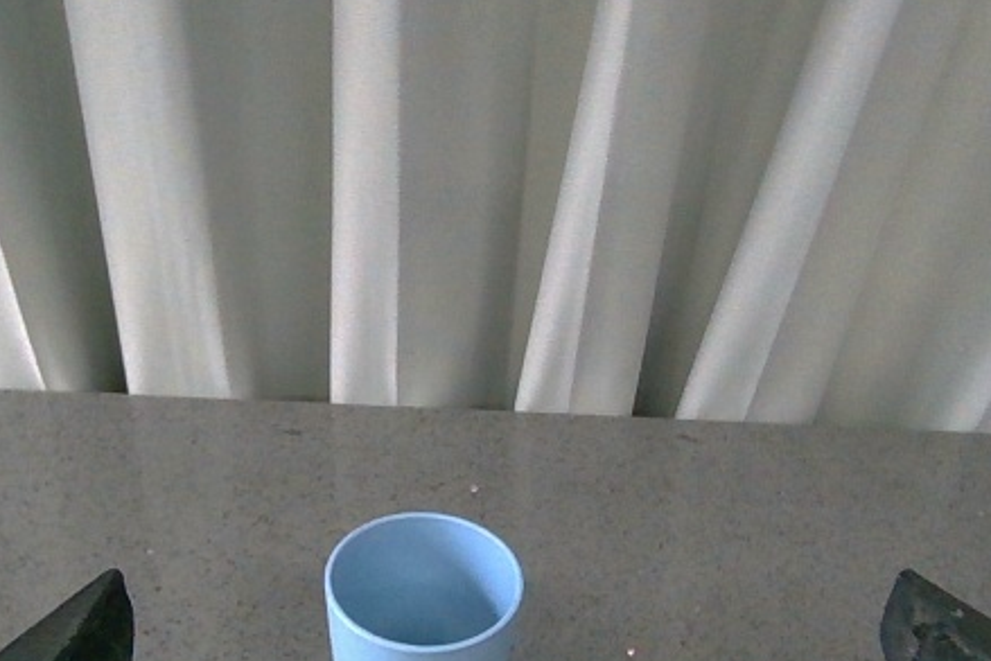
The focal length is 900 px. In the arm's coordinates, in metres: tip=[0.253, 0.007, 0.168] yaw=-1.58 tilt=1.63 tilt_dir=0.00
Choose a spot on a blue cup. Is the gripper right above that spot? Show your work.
Blue cup: pixel (423, 587)
Going straight down, the gripper lands: below the picture
Offset right in the picture ≈ 0.000 m
Offset up in the picture ≈ 0.242 m
Picture right, in the arm's axes = (cos(yaw), sin(yaw)) = (cos(-1.58), sin(-1.58)) = (-0.009, -1.000)
Picture up, in the arm's axes = (-sin(yaw), cos(yaw)) = (1.000, -0.009)
Move = offset right * picture right + offset up * picture up = 0.000 * (-0.009, -1.000) + 0.242 * (1.000, -0.009) = (0.242, -0.002) m
Target = tip + move = (0.253, 0.007) + (0.242, -0.002) = (0.495, 0.005) m
Distance to move = sqrt(0.242^2 + (-0.002)^2) = 0.242 m
Lined up (within 0.02 m)? 0.242 >= 0.02, so no
